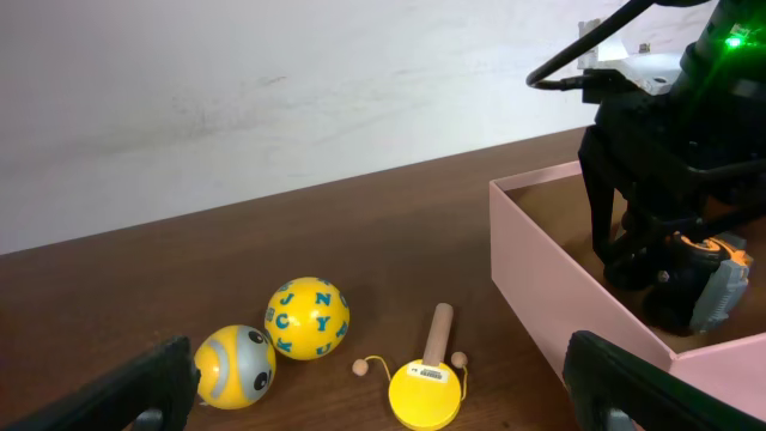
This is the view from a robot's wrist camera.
(1) Does nudging the ball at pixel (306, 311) toward the left edge of the picture mean closing in on the wooden handle sideways?
Solution: no
(2) Swiping on a touchscreen showing this image from the ball straight over to the wooden handle, would the swipe go right or left?
Solution: right
